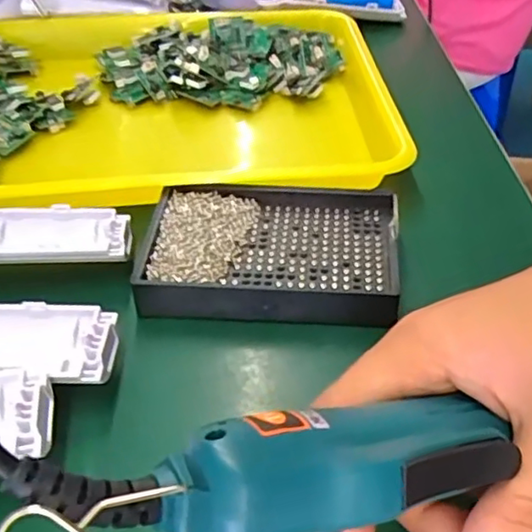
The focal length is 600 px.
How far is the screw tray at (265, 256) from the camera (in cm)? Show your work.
Opposite edges: (135, 259), (399, 268)
Physical size ≈ 14.8 cm
Size in pixels = √((399 − 135)² + (268 − 259)²) = 264 px
Distance from the camera = focal length × physical size / size in pixels = 600 × 14.8 / 264 = 33.6 cm
